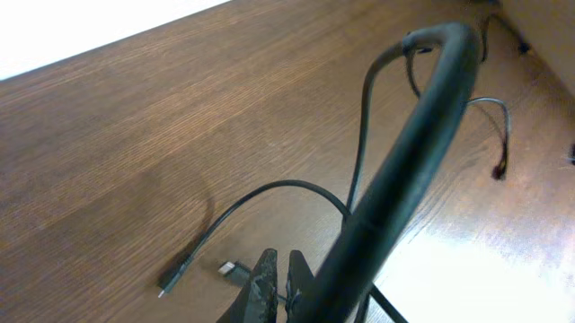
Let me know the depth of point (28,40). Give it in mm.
271 millimetres
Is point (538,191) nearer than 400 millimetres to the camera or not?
no
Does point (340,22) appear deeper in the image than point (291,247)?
yes
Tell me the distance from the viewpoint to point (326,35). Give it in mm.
457 millimetres
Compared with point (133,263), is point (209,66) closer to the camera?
no
